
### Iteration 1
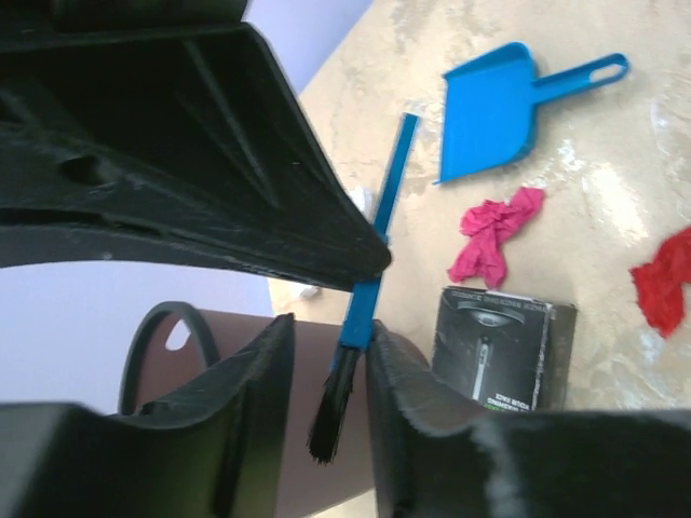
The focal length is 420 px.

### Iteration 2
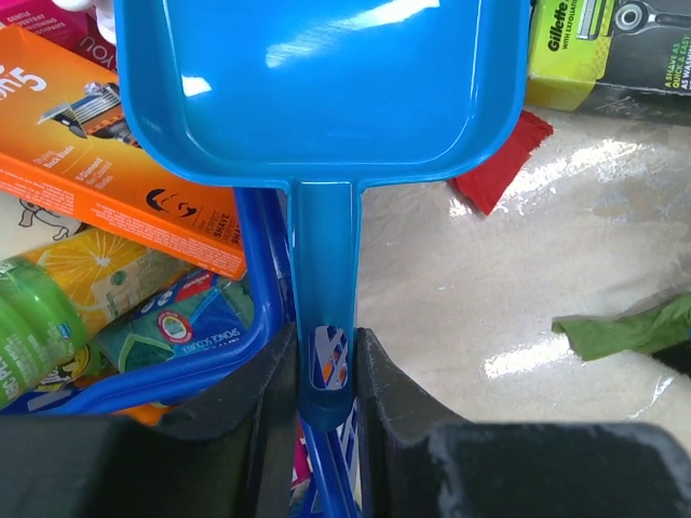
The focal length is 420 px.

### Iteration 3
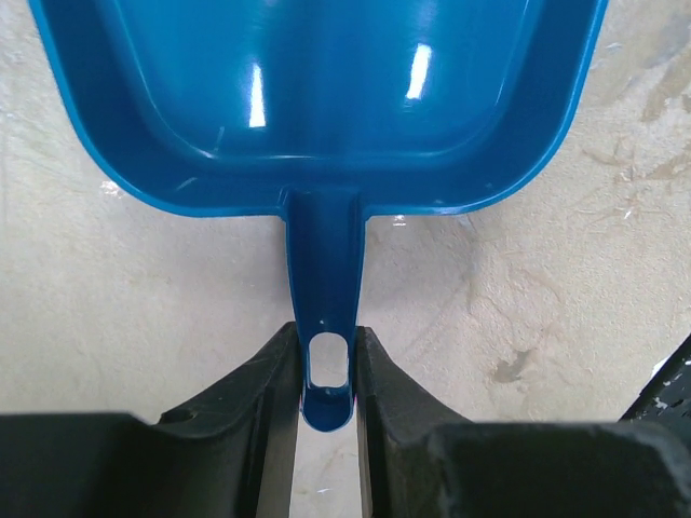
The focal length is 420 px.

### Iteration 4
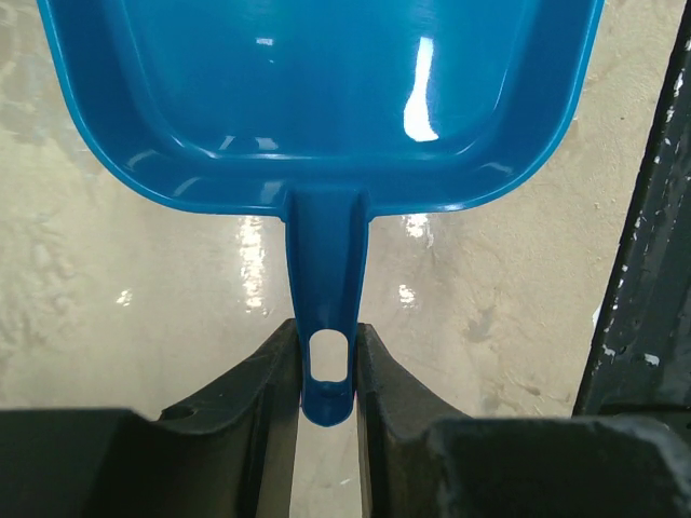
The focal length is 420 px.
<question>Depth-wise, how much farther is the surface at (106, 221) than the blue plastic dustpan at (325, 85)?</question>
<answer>8.0 cm farther.</answer>
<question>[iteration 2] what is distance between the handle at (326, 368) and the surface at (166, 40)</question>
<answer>Straight line: 11.6 cm.</answer>
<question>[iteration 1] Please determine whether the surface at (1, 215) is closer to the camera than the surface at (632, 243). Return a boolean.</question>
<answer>True</answer>
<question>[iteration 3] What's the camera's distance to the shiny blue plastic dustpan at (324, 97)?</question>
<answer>Around 11.4 cm.</answer>
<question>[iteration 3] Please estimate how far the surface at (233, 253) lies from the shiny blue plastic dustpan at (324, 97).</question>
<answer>6.1 cm or so.</answer>
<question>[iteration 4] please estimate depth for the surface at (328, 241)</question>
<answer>The camera is 11.5 cm from the surface at (328, 241).</answer>
